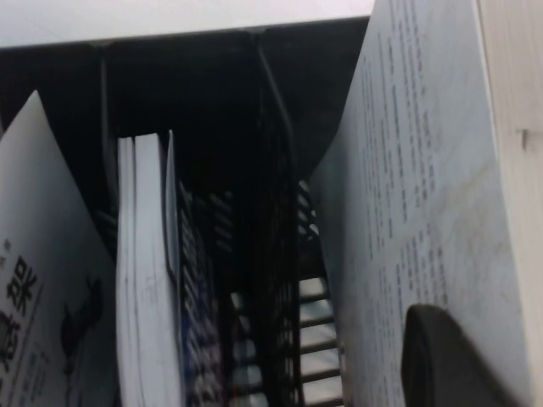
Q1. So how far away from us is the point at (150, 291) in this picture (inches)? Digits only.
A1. 7.6

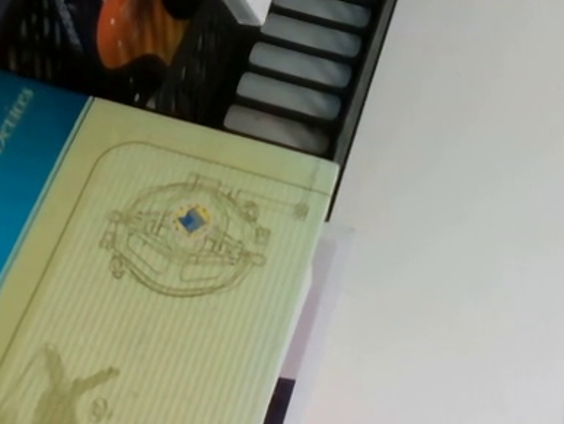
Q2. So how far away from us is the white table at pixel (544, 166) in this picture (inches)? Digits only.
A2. 19.7

